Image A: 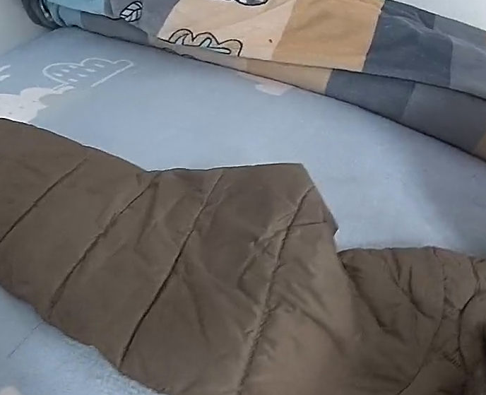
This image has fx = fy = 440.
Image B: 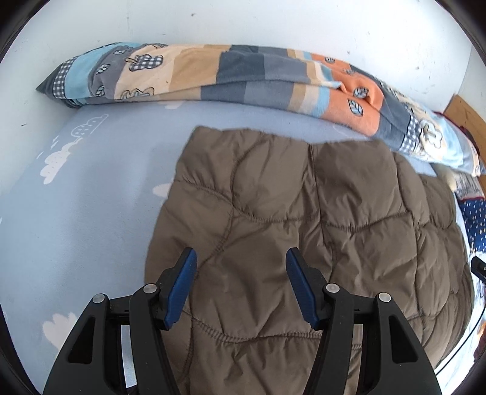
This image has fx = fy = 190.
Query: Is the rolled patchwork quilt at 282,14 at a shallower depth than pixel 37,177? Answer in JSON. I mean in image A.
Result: {"result": false}
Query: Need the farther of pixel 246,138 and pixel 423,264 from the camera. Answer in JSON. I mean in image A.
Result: {"result": "pixel 246,138"}
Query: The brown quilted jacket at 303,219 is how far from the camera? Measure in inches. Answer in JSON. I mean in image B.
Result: {"result_in": 5.6}
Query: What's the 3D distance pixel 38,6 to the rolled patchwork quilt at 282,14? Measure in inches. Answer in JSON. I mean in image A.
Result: {"result_in": 17.4}
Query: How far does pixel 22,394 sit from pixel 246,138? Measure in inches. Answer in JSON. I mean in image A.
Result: {"result_in": 13.9}
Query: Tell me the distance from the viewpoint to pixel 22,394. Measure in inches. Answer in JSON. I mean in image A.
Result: {"result_in": 9.2}
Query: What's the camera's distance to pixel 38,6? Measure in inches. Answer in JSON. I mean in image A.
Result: {"result_in": 26.7}
